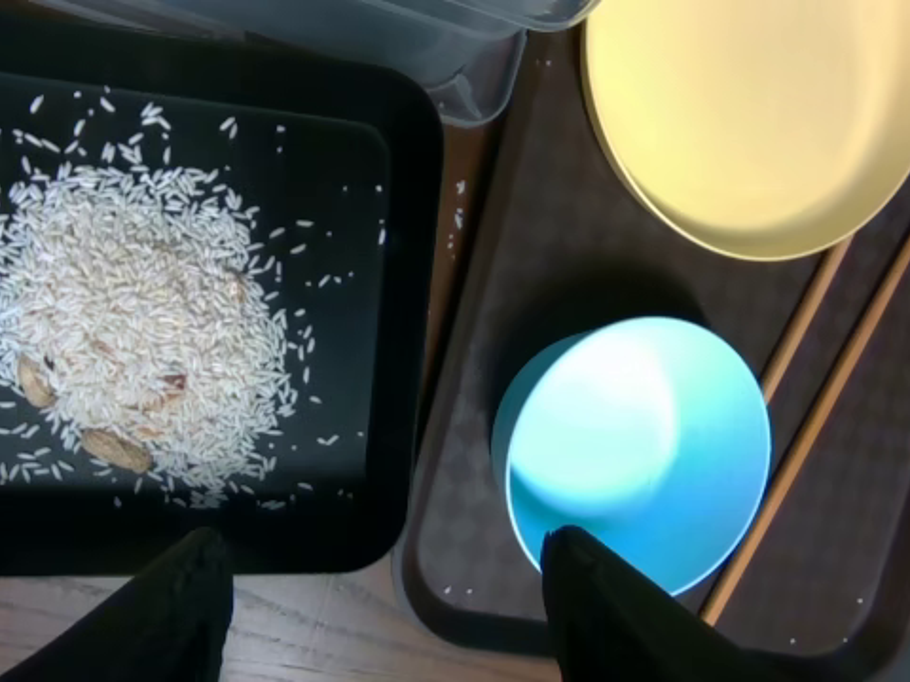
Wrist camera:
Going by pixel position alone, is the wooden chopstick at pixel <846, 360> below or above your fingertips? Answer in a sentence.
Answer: The wooden chopstick at pixel <846, 360> appears above the fingertips in the photo.
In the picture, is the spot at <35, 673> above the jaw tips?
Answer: No.
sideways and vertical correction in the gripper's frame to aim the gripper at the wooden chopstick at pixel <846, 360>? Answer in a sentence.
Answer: Move the gripper 9.5 inches right and 3.0 inches down.
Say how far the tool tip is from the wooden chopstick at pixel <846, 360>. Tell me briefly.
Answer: Estimated at 13.0 inches.
